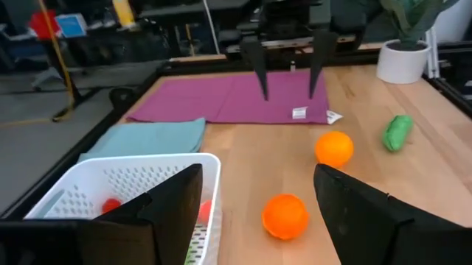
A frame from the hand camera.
Please give the three-axis offset from the jaws to the basket at (102, 179). Reply in plain English.
The hand-frame displacement from the fingertips to the basket at (102, 179) is 0.197 m to the left, 0.112 m down and 0.186 m forward.

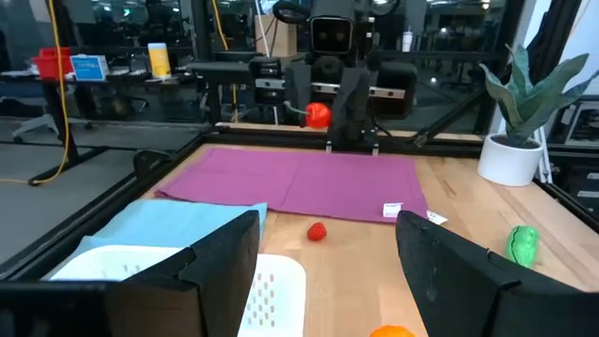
Please give the three-axis offset from the jaws to the green pod at (522, 239). Reply in plain English.
The hand-frame displacement from the fingertips to the green pod at (522, 239) is 0.269 m to the right, 0.155 m down and 0.233 m forward.

